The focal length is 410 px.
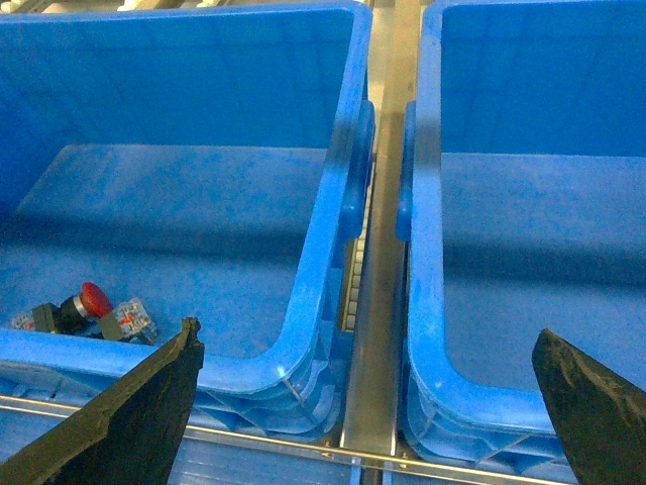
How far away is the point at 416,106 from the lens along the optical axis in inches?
9.95

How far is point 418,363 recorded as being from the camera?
0.514 ft

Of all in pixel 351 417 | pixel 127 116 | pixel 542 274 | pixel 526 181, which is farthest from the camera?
pixel 127 116

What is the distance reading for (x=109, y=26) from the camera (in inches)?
14.52

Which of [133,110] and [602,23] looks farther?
[133,110]

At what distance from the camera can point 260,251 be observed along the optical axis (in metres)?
0.396

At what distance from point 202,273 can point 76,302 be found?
10.8 centimetres

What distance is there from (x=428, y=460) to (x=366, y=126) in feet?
0.733

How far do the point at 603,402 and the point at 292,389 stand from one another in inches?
5.75

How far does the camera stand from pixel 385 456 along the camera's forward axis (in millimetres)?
267

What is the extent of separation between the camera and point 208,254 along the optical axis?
0.403m

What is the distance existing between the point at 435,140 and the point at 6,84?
476mm

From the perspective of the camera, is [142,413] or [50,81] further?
[50,81]

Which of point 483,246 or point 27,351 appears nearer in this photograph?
point 27,351

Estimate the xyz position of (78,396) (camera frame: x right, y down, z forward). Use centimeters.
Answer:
(-20.3, 11.6, 32.3)

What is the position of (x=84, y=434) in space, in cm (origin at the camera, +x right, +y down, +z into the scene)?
(-4.0, 3.0, 6.5)

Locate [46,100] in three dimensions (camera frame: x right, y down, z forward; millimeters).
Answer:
(-325, -174, 458)

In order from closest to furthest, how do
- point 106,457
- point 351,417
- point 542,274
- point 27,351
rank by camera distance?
point 106,457
point 27,351
point 351,417
point 542,274

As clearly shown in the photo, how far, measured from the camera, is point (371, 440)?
27.4 centimetres

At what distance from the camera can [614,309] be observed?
329mm

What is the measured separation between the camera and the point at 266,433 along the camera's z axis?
11.04 inches

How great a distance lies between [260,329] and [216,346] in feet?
0.131

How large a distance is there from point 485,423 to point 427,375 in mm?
25
